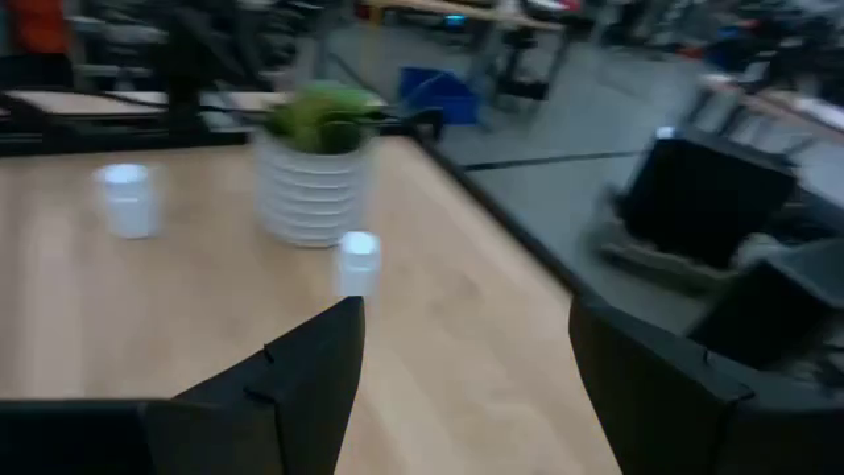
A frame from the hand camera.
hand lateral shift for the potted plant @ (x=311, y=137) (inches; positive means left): 4.9
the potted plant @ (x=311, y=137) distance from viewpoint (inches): 17.0
